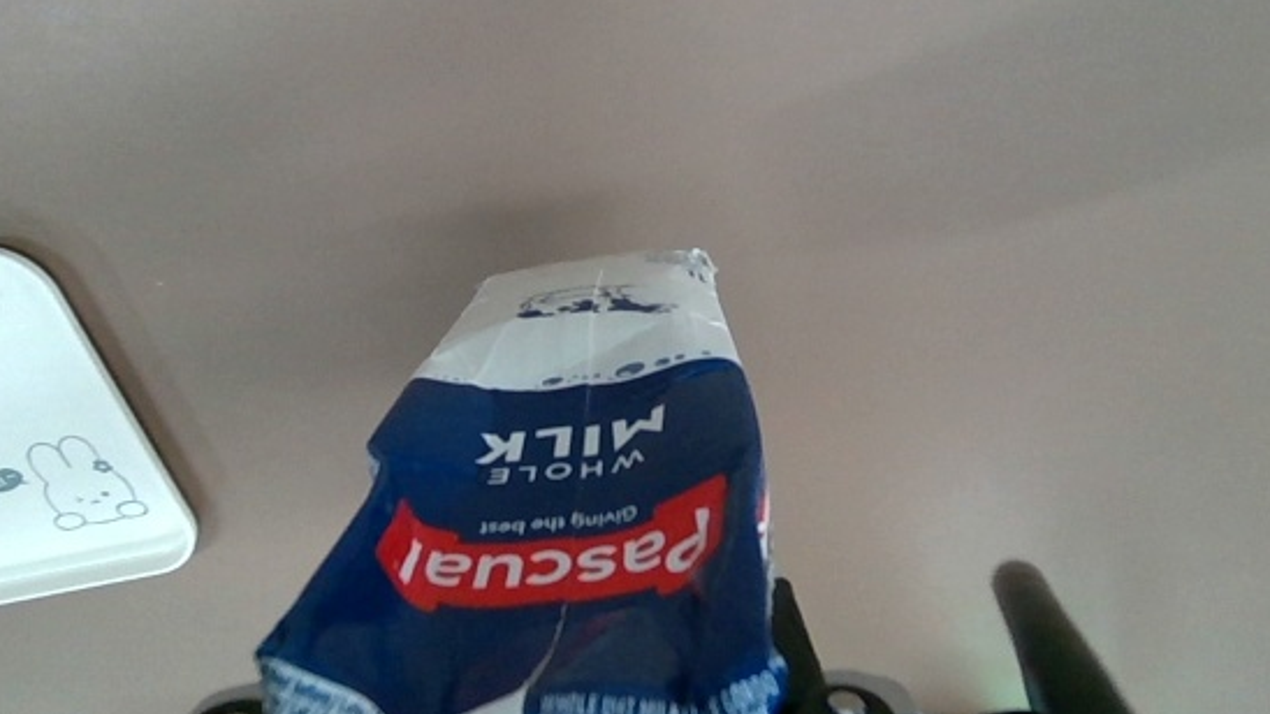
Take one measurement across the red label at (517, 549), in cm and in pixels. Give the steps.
Actual size ≈ 4.9 cm
Endpoints: (381, 561), (718, 533)
Size in pixels = √((718 - 381)² + (561 - 533)²) = 338 px
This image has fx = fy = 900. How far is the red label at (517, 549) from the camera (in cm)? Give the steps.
Depth = focal length × actual size / size in pixels = 900 × 4.9 / 338 = 13.0 cm
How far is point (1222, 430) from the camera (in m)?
0.502
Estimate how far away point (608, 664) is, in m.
0.109
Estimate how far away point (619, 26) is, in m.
0.401
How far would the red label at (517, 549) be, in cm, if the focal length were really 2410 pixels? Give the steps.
Depth = focal length × actual size / size in pixels = 2410 × 4.9 / 338 = 34.9 cm
